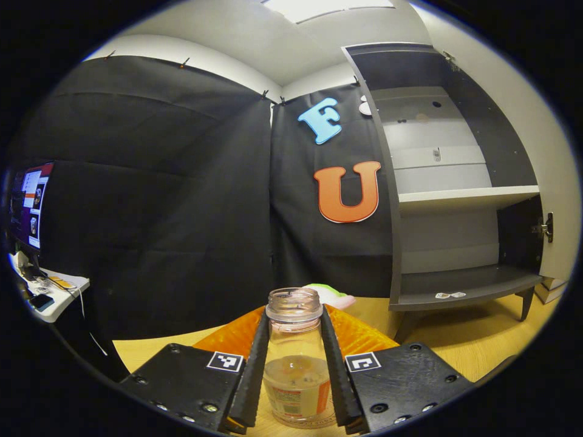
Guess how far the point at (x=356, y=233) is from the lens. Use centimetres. 70.6 centimetres.
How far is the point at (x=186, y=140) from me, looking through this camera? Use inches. 27.8 inches.
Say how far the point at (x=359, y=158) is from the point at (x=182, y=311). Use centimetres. 105.3 centimetres.
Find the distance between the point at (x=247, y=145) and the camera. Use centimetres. 91.3 centimetres.
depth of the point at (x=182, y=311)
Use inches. 25.0 inches.
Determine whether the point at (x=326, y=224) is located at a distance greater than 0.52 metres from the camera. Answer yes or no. Yes.
